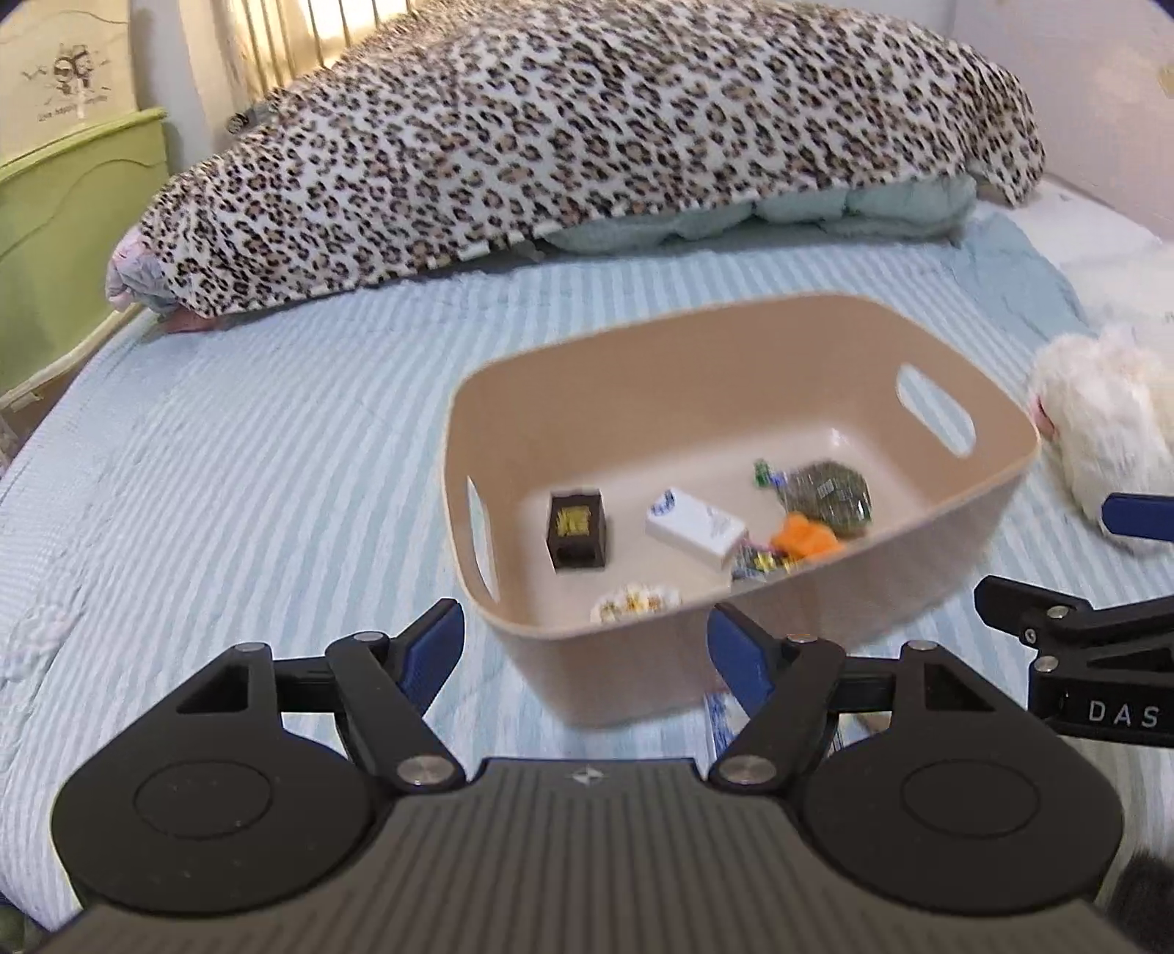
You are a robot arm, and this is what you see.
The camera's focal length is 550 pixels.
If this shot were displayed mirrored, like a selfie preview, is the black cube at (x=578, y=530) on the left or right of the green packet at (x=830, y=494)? right
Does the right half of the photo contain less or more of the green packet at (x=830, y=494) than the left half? more
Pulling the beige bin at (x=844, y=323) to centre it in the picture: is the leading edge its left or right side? left
